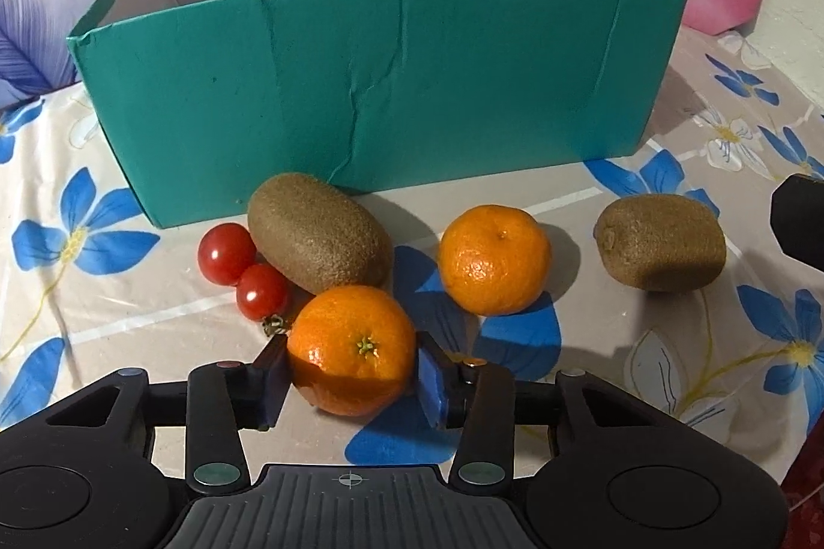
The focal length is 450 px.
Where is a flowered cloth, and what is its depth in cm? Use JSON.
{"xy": [18, 273], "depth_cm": 20.0}
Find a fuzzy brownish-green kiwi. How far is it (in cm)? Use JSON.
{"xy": [325, 243], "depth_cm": 16.0}
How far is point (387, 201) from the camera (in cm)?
21.7
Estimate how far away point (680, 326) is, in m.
0.162
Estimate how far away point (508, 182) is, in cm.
22.2
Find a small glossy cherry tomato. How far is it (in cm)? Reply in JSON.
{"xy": [225, 252], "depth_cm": 17.8}
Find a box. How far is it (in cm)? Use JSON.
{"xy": [365, 46], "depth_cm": 15.7}
